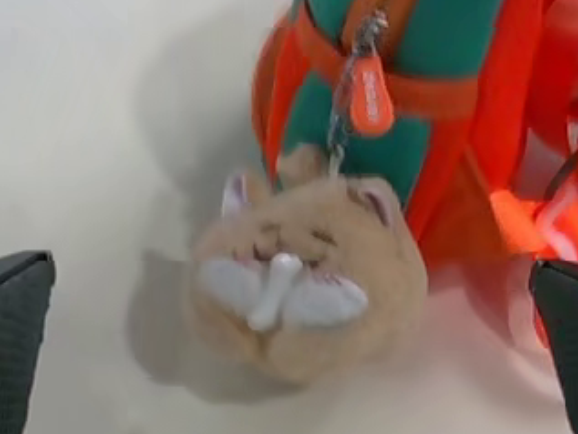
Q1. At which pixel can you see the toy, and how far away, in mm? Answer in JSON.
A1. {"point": [298, 278], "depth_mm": 195}

